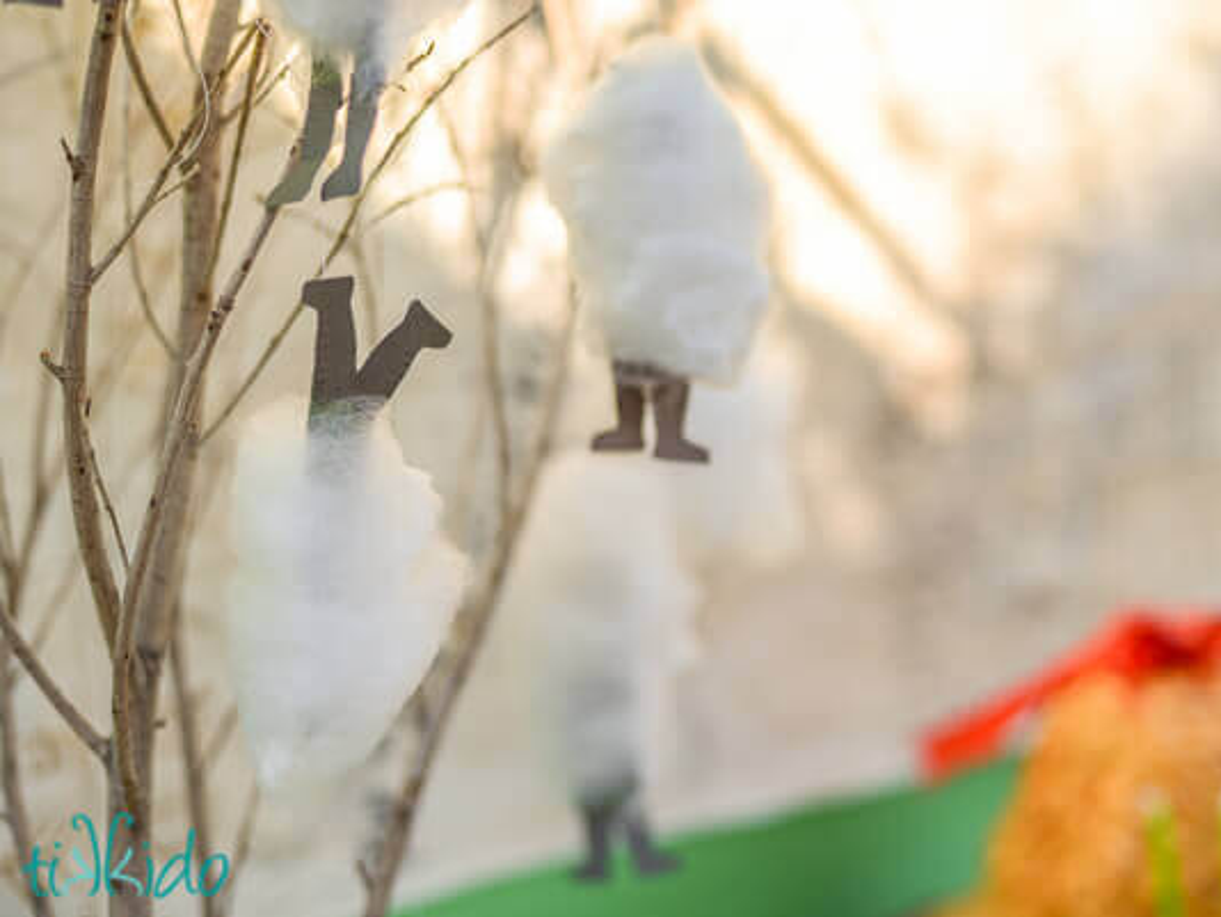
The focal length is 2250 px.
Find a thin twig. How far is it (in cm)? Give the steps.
Location: (174, 472)
Edges: (133, 796), (270, 206)
Span in the image = √((270 - 133)² + (796 - 206)²) = 606 px
Actual span ≈ 14.8 cm
Distance = focal length × actual span / span in the image = 2250 × 14.8 / 606 = 55.0 cm
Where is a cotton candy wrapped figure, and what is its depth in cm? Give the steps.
Location: (337, 556)
Edges: (314, 780), (350, 282)
Span in the image = √((350 - 314)² + (780 - 282)²) = 499 px
Actual span ≈ 12.4 cm
Distance = focal length × actual span / span in the image = 2250 × 12.4 / 499 = 55.9 cm
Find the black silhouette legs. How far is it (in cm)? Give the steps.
Location: (344, 351)
Edges: (316, 357), (451, 337)
Span in the image = √((451 - 316)² + (357 - 337)²) = 136 px
Actual span ≈ 3.4 cm
Distance = focal length × actual span / span in the image = 2250 × 3.4 / 136 = 56.2 cm
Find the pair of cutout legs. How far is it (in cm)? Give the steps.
Location: (325, 124)
Edges: (302, 200), (376, 28)
Span in the image = √((376 - 302)² + (200 - 28)²) = 187 px
Actual span ≈ 4.6 cm
Distance = focal length × actual span / span in the image = 2250 × 4.6 / 187 = 55.3 cm
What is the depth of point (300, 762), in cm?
55.8
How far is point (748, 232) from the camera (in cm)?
62.1
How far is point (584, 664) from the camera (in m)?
0.831
